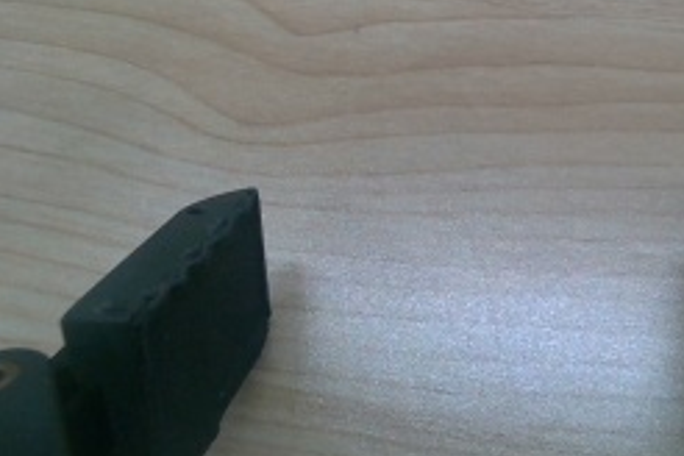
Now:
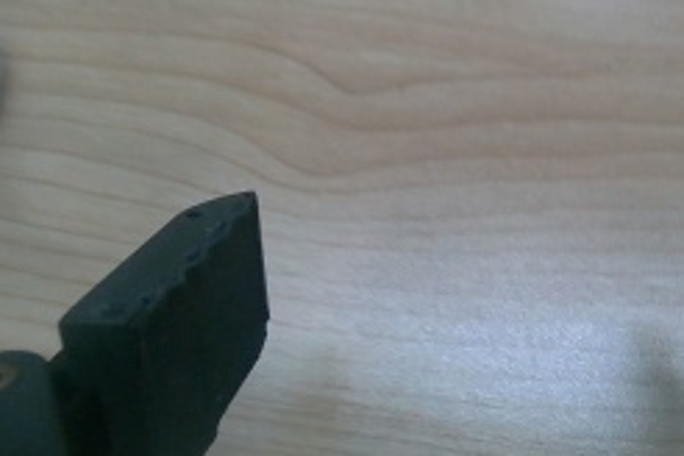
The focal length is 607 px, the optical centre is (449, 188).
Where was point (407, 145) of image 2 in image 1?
[360, 93]
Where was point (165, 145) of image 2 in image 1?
[81, 91]
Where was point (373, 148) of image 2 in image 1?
[321, 96]
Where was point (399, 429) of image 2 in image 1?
[335, 418]
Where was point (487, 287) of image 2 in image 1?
[446, 254]
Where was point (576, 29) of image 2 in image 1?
out of view
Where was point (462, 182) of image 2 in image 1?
[422, 134]
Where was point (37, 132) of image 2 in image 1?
out of view
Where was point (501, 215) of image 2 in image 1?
[465, 172]
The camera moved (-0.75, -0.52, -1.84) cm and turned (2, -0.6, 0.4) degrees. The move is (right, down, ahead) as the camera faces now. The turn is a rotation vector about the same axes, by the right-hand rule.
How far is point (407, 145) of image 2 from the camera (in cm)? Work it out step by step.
In image 1: (360, 93)
Lens distortion: small
Without the rotation = (360, 93) rotated by (-2, 0.6, -0.4) degrees = (366, 115)
Shift in x = 366 - 407 = -41 px
Pixels from centre = 366 - 449 = -83 px
Depth = (focal length · move right - pixels from centre · move ahead) / shift = (607 · (-0.75) - (-83) · (-1.84)) / (-41) = (-455.25 - 152.72) / (-41) = -607.97 / (-41) = 14.8 cm
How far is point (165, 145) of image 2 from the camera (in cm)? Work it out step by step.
In image 1: (81, 91)
Lens distortion: small
Without the rotation = (81, 91) rotated by (-2, 0.6, -0.4) degrees = (91, 116)
Shift in x = 91 - 165 = -74 px
Pixels from centre = 91 - 449 = -358 px
Depth = (focal length · move right - pixels from centre · move ahead) / shift = (607 · (-0.75) - (-358) · (-1.84)) / (-74) = (-455.25 - 658.72) / (-74) = -1113.97 / (-74) = 15.1 cm
